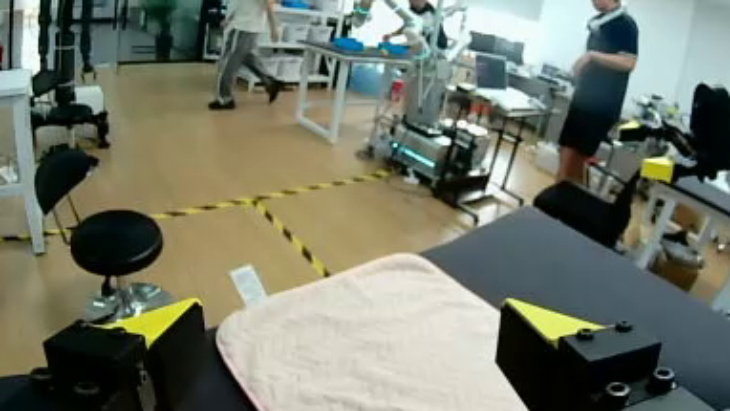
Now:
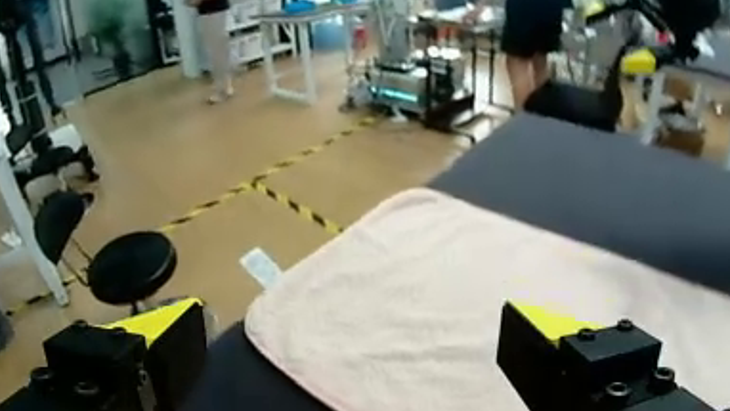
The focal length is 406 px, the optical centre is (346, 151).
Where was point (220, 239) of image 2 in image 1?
[210, 244]
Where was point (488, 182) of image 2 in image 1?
[480, 265]
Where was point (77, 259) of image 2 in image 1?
[67, 216]
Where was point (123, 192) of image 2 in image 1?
[128, 167]
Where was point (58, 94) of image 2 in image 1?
[94, 54]
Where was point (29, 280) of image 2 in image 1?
[13, 218]
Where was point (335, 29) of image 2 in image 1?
[374, 76]
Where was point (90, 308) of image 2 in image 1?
[66, 267]
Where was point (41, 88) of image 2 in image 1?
[80, 42]
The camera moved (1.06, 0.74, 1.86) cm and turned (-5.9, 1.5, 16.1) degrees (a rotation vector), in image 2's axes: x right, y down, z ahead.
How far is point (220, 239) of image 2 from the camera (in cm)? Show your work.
Match in image 1: (210, 244)
Lens distortion: too large to triangulate
Depth ≈ 163.3 cm
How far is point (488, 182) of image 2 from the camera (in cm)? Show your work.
Match in image 1: (480, 265)
Lens distortion: too large to triangulate
Depth ≈ 59.0 cm
